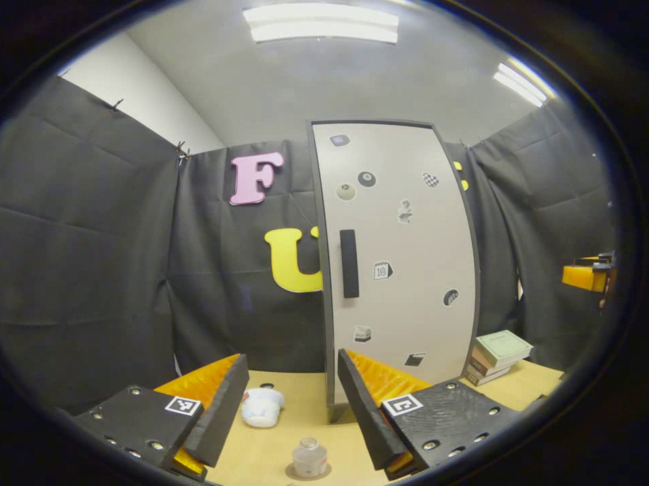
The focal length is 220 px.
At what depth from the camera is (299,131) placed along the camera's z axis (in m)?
2.64

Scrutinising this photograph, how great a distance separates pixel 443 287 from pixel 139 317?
1.09 metres

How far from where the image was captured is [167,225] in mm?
938

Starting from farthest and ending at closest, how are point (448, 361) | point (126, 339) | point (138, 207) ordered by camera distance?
1. point (138, 207)
2. point (126, 339)
3. point (448, 361)

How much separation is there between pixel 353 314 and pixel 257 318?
2.069ft

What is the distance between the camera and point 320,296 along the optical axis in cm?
91.9

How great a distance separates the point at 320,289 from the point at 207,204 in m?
0.78

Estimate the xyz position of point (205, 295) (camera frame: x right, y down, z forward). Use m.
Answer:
(-0.564, 0.290, 0.897)

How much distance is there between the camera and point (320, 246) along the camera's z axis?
0.46 m

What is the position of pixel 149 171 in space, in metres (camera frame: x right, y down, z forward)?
(-0.907, -0.448, 0.801)

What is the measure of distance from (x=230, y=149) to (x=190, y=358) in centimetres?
140.9

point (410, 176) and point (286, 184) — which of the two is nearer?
point (410, 176)

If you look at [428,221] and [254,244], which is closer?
[428,221]

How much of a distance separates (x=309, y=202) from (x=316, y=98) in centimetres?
193.1

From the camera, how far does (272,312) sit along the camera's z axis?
2.974 ft

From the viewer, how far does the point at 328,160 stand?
19.74 inches

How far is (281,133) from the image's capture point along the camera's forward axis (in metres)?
2.68

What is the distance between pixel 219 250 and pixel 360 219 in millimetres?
770

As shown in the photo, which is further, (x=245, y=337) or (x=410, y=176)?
(x=245, y=337)

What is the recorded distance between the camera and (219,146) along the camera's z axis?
2572mm

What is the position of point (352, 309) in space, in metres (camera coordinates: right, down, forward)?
(0.063, 0.159, 0.436)

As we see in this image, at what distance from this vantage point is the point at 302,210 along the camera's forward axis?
1033mm

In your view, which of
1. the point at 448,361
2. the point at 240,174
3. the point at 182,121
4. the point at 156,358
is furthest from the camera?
the point at 182,121
